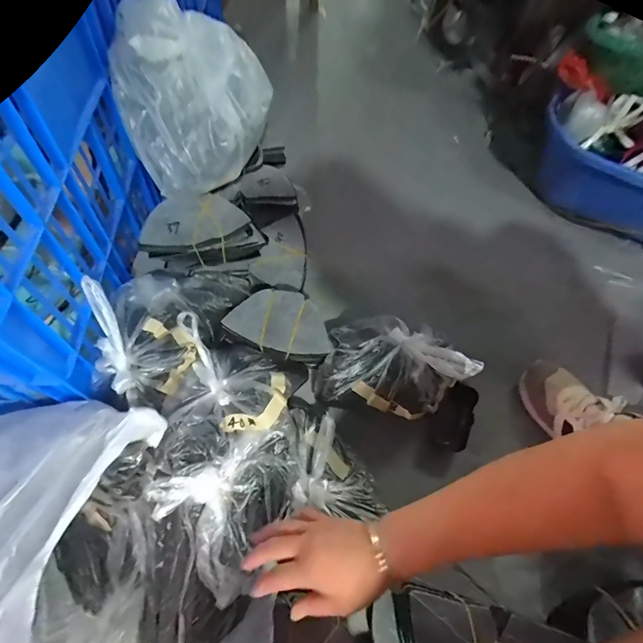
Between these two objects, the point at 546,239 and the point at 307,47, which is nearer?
the point at 546,239

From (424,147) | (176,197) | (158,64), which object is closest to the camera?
(158,64)

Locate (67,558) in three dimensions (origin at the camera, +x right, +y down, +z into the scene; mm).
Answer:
(-302, 282, 392)

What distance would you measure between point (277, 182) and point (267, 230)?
94mm

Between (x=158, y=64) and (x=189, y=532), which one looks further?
(x=158, y=64)

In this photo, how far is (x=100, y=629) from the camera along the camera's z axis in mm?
379

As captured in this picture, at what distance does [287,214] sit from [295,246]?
0.060 m

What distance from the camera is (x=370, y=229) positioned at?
886mm

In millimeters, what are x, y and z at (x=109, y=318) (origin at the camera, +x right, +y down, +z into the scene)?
(-262, -3, 427)

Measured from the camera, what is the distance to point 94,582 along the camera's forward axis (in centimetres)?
38.4

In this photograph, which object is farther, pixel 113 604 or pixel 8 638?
pixel 113 604

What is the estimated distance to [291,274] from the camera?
0.613 meters

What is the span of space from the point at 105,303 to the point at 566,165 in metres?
0.799

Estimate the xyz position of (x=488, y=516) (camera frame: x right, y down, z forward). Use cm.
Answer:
(13.9, 16.5, 30.2)

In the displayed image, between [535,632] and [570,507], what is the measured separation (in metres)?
0.216

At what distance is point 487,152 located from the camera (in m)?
0.896

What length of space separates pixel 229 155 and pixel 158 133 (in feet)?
0.320

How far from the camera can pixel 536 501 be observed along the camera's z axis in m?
0.286

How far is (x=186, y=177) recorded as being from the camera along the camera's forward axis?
0.513 m

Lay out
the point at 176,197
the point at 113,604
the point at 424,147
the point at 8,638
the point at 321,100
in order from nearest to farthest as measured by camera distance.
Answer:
1. the point at 8,638
2. the point at 113,604
3. the point at 176,197
4. the point at 424,147
5. the point at 321,100

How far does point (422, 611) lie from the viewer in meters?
0.371

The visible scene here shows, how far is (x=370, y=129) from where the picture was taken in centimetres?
96.1

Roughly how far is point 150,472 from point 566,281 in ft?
2.542
